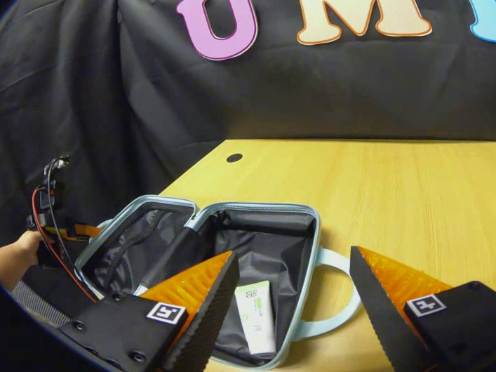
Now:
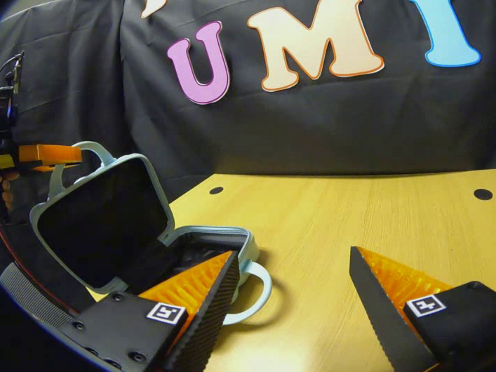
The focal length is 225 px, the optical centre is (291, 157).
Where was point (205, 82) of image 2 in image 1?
[225, 35]
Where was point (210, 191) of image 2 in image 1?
[227, 159]
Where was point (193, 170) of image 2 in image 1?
[202, 137]
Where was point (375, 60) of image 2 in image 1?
[423, 24]
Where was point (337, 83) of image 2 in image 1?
[383, 42]
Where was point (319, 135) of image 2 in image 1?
[359, 96]
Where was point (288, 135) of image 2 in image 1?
[323, 94]
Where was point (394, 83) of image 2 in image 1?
[440, 49]
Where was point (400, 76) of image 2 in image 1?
[446, 43]
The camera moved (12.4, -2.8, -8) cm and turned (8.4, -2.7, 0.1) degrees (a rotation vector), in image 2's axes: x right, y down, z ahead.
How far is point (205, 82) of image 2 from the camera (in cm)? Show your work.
Same point in image 1: (225, 35)
Lens distortion: too large to triangulate
Depth by eye ≈ 67.8 cm
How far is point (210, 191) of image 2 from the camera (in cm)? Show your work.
Same point in image 1: (227, 159)
Lens distortion: too large to triangulate
Depth by eye ≈ 73.5 cm
